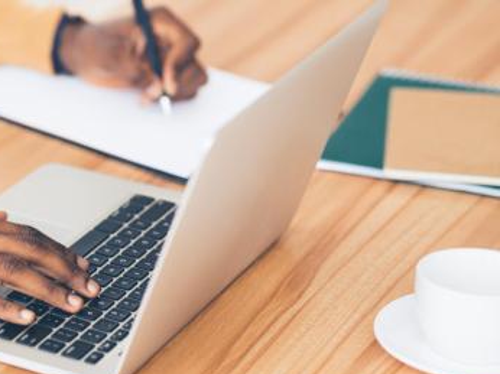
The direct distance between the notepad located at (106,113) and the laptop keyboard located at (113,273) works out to 31 centimeters.
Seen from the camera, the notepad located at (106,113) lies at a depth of 163 centimeters.
